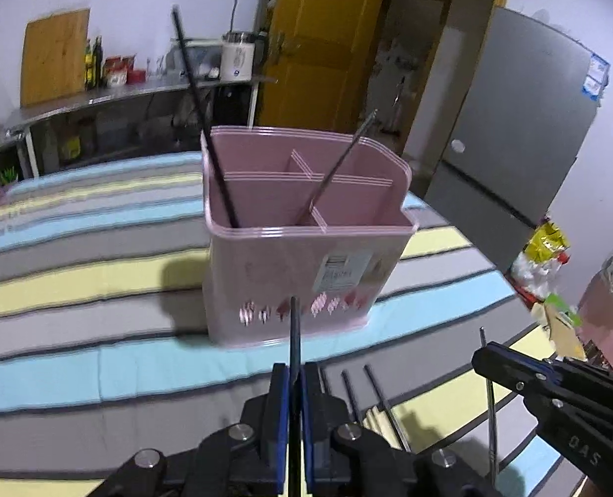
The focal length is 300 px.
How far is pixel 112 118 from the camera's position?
1137 mm

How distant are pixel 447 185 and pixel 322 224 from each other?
1.139 m

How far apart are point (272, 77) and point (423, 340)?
60.77 inches

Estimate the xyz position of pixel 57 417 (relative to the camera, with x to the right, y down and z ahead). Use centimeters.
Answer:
(-18.0, 11.3, 13.6)

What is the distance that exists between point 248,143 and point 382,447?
0.706 ft

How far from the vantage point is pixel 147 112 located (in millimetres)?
1281

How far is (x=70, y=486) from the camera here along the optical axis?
104 millimetres

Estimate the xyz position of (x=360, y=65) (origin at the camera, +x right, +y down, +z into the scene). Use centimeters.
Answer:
(37.4, -126.6, 178.6)

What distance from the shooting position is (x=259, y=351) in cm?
22.6

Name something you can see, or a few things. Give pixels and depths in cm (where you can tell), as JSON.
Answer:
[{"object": "pink caddy", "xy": [307, 249], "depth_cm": 18.5}, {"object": "tabletop", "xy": [49, 299], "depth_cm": 20.8}, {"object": "black chopstick", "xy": [294, 339]}]

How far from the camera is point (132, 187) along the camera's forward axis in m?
0.385

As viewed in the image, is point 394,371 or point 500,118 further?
point 500,118

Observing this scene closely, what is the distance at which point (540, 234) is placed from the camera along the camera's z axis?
108.4 centimetres

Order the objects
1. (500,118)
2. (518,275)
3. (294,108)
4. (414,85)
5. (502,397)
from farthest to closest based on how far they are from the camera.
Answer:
(414,85) → (294,108) → (518,275) → (500,118) → (502,397)

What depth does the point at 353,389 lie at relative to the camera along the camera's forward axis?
217 millimetres

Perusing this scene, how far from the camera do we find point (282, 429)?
0.075 m

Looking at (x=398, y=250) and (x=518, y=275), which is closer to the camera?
(x=398, y=250)

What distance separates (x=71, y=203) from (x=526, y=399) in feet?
1.681
